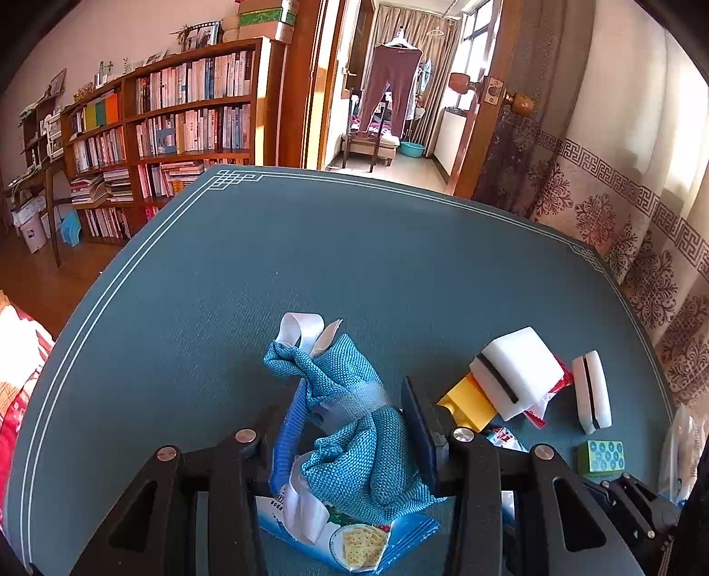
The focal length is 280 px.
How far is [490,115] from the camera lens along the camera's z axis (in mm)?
417

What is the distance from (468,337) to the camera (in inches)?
8.78

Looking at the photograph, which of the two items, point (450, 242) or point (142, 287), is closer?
point (142, 287)

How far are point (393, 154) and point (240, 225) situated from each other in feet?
10.31

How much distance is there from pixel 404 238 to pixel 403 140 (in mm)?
3885

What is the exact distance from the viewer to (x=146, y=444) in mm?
121

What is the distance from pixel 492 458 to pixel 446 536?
4.24 inches

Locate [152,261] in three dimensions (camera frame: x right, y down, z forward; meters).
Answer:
(-0.216, -0.033, 0.240)

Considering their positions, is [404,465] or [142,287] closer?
[404,465]

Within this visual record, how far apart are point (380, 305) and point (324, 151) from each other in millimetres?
2401

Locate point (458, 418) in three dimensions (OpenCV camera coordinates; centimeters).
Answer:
(6.1, 7.6, 14.2)

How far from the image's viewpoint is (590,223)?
49.1 cm

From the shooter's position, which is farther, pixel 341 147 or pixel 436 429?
pixel 341 147

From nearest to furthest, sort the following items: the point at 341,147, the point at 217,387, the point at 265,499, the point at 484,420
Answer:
the point at 265,499
the point at 484,420
the point at 217,387
the point at 341,147

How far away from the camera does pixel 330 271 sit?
25.9cm

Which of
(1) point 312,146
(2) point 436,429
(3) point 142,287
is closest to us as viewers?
(2) point 436,429

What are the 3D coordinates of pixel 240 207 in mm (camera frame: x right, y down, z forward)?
(-146, -106, 327)

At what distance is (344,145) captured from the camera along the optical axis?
114.57 inches

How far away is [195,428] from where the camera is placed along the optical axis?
139 millimetres

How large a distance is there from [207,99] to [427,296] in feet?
4.22

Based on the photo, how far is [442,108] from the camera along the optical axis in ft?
10.74

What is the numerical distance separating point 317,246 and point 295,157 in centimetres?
114.3

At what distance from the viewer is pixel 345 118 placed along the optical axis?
8.687ft
